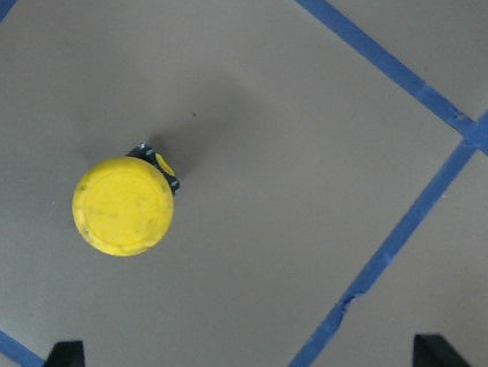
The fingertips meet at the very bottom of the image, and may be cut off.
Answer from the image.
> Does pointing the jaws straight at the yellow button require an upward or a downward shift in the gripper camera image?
up
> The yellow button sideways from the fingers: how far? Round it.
4 cm left
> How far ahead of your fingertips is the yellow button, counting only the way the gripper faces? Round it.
approximately 5 cm
